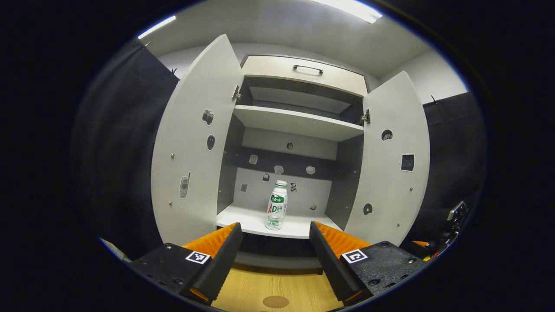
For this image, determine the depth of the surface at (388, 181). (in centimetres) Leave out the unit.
26.0
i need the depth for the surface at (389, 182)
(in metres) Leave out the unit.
0.256
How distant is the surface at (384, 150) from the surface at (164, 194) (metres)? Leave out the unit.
0.504
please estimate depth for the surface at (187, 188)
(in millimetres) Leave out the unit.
231
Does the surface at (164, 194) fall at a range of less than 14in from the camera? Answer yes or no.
yes
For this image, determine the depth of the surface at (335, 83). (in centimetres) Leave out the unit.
41.2
